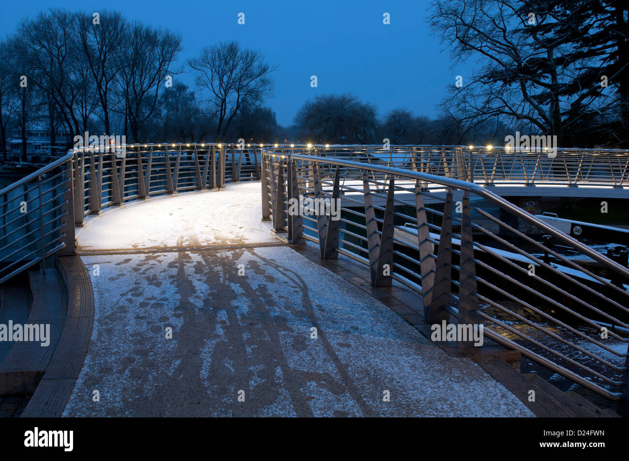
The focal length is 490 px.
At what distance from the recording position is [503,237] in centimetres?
2025

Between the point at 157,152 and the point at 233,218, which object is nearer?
the point at 233,218

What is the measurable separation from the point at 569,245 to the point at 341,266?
11.2 ft

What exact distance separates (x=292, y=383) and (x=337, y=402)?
0.35m

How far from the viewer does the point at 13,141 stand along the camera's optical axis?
2790 inches

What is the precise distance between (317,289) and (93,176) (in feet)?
19.8

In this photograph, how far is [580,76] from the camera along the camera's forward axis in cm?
2627

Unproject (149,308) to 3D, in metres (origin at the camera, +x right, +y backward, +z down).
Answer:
(-1.47, -4.41, 0.70)

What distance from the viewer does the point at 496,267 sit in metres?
14.9

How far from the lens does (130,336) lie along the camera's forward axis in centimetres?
377

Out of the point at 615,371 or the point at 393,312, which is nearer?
the point at 393,312

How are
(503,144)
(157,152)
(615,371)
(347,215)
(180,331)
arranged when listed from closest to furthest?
(180,331) → (615,371) → (157,152) → (347,215) → (503,144)

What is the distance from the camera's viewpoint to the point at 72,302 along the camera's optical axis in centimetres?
451

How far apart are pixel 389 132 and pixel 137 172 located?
5695 centimetres

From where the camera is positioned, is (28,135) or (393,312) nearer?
(393,312)

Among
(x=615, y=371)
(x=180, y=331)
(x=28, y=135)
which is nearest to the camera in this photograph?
(x=180, y=331)

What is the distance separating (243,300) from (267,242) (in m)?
2.80

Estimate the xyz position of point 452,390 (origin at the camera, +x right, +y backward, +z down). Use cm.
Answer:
(82, -296, 96)

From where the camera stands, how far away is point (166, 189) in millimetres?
14211

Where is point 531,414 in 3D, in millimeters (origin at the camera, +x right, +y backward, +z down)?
(1179, -2688, 1001)

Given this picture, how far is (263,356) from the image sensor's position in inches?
135

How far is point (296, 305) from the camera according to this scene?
455cm

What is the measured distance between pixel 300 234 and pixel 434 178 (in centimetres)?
374
